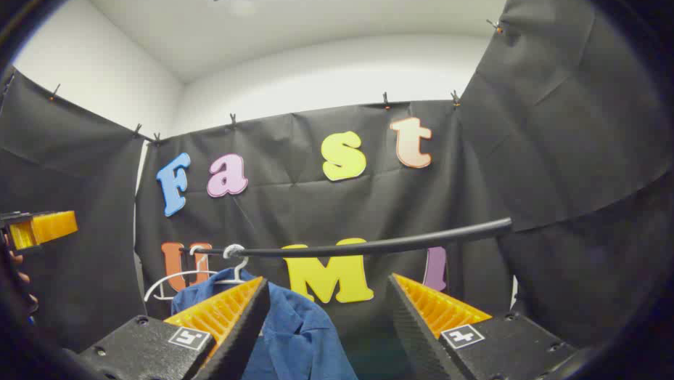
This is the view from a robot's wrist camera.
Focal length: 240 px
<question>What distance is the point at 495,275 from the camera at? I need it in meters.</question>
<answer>about 0.799 meters</answer>
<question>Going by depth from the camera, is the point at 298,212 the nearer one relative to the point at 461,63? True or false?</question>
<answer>true</answer>
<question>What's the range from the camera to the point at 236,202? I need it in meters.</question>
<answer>about 0.952 meters</answer>
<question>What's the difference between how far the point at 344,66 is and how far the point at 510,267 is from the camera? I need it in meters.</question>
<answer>about 0.868 meters</answer>
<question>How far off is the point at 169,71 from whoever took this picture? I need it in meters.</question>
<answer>about 1.754 meters</answer>
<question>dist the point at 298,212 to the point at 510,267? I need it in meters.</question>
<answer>about 0.994 meters</answer>
